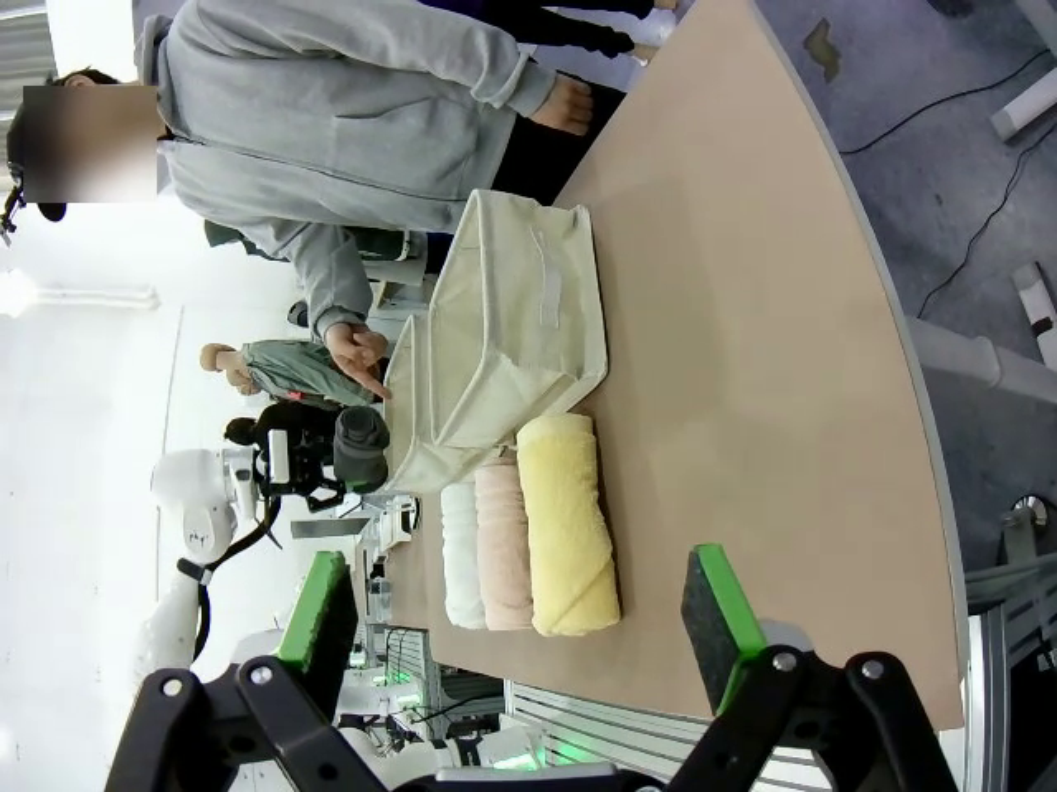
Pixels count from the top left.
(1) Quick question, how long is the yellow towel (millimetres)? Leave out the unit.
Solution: 214
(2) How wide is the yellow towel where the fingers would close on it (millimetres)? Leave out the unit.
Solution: 76
